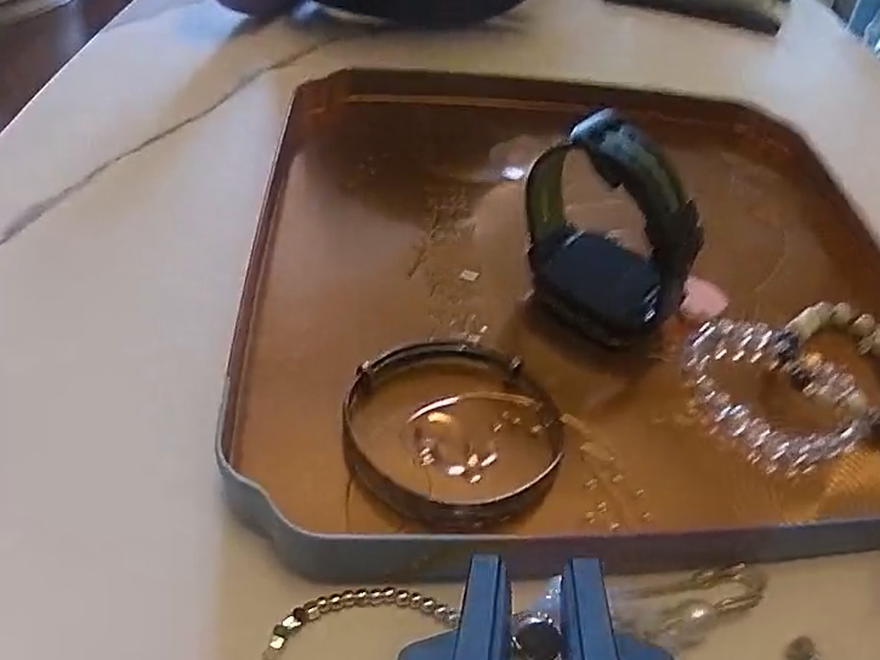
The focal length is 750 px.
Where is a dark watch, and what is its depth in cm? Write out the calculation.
Location: (611, 290)
Edge pixels: (540, 157), (673, 314)
Span in pixels = √((673 - 540)² + (314 - 157)²) = 206 px
Actual span ≈ 6.7 cm
Distance from the camera = focal length × actual span / span in pixels = 750 × 6.7 / 206 = 24.4 cm
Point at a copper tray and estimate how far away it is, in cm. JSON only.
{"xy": [395, 225], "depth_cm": 27.5}
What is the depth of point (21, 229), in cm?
24.1
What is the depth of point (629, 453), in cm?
22.0
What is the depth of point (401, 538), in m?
0.169
